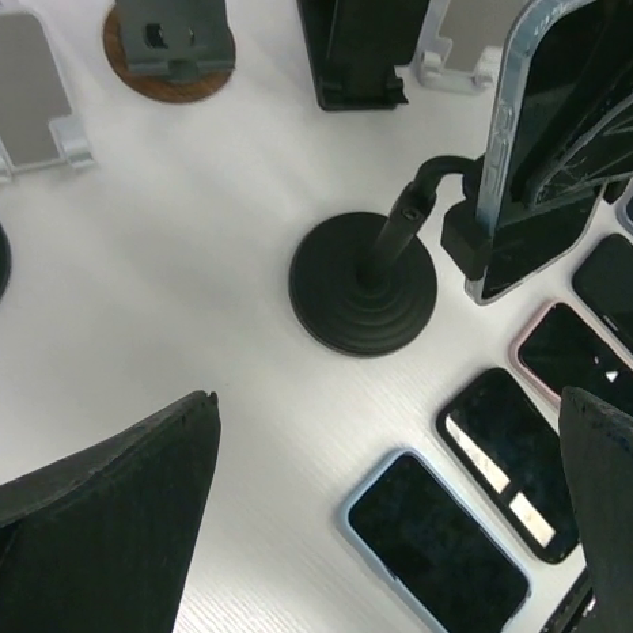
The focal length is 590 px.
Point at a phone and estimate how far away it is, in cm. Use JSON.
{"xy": [419, 537], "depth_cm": 41.7}
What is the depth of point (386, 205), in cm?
47.1
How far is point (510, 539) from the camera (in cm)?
44.8
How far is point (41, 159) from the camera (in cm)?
38.0
